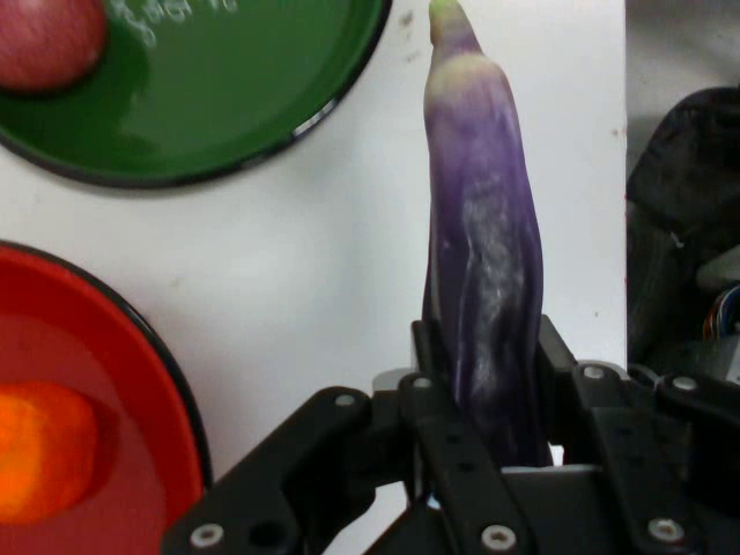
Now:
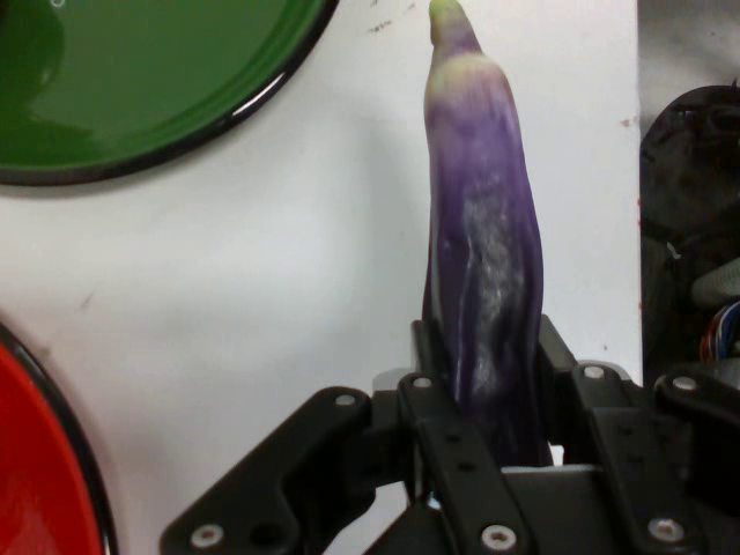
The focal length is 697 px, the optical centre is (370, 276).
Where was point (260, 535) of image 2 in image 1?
on the gripper
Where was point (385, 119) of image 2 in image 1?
[417, 133]
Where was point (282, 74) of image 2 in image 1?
[332, 100]
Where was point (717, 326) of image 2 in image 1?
[718, 308]
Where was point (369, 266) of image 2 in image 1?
[405, 253]
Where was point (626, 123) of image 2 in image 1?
[615, 133]
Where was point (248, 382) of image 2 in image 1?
[309, 346]
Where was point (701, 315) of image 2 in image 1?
[704, 297]
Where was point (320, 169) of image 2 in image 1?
[364, 175]
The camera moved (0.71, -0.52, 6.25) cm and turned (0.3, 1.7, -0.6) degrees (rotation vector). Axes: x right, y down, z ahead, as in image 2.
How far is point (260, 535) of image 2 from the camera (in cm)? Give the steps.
Same point in image 1: it moves with the camera, so can't triangulate
Depth by eye ≈ 10.5 cm
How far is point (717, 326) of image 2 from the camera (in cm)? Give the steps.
Same point in image 1: (718, 308)
Lens distortion: small
With the camera's turn undone = (718, 308) rotated by (-0.3, -1.7, 0.6) degrees = (692, 315)
Disparity in x = 692 − 717 = -25 px
Pixels from centre = 692 − 370 = 322 px
Depth = (focal length × move right − pixels from centre × move ahead) ÷ disparity = (697 × 0.71 − 322 × 6.25) ÷ (-25) = (494.87 − 2012.5) ÷ (-25) = -1517.63 ÷ (-25) = 60.7 cm
